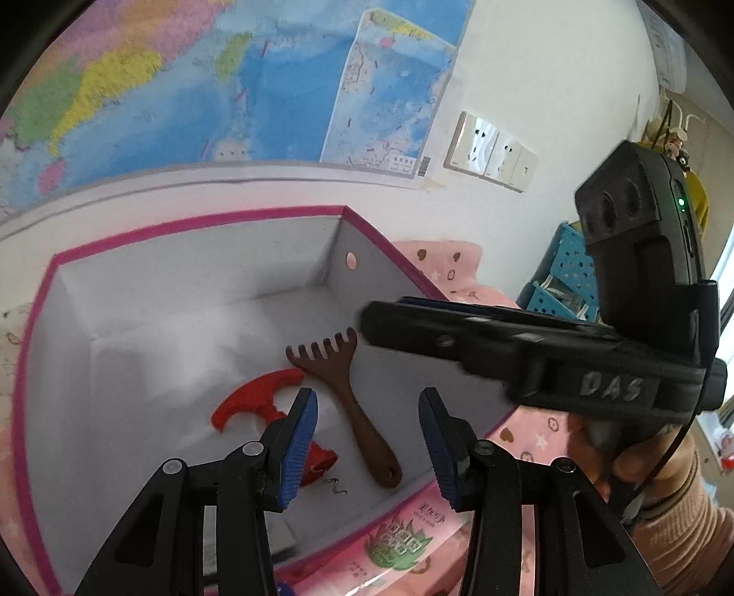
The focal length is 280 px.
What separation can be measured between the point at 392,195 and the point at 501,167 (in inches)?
8.43

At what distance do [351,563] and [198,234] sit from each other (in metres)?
0.268

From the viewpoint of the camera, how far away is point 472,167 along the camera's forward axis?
1.150 ft

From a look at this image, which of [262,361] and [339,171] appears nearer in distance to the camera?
[262,361]

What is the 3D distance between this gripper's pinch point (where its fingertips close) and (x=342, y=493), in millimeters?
105

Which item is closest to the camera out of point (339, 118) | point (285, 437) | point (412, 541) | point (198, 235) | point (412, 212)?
point (285, 437)

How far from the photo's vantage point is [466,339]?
0.086 meters

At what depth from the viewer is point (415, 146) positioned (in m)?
0.289

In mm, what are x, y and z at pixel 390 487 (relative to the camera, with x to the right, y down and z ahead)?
(17, 125, 188)

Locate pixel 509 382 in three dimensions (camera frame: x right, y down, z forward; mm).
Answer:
(39, 17, 70)

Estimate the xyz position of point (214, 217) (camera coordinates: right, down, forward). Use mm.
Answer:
(-128, -87, 199)

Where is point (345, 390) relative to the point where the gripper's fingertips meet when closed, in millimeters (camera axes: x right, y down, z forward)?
(-19, 23, 105)

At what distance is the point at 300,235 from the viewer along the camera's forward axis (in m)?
0.265

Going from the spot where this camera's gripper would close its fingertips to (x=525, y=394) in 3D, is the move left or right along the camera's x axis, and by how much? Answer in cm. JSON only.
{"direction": "right", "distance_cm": 4.2}

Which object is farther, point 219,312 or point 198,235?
point 219,312

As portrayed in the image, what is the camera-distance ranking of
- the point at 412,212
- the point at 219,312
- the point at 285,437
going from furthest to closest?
1. the point at 412,212
2. the point at 219,312
3. the point at 285,437

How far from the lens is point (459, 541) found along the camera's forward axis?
0.549ft

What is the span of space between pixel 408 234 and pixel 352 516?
0.353m

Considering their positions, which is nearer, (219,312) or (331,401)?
(331,401)

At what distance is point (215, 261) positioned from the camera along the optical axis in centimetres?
22.7

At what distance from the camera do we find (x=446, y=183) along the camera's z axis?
354 mm

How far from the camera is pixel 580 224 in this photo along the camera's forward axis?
2.001 feet

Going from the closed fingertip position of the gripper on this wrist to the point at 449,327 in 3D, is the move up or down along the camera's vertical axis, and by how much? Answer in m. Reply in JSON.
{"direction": "up", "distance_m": 0.033}

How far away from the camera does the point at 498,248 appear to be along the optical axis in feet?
1.808

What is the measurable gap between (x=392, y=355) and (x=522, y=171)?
429 mm

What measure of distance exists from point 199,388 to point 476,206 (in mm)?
464

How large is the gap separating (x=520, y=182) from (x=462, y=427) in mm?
519
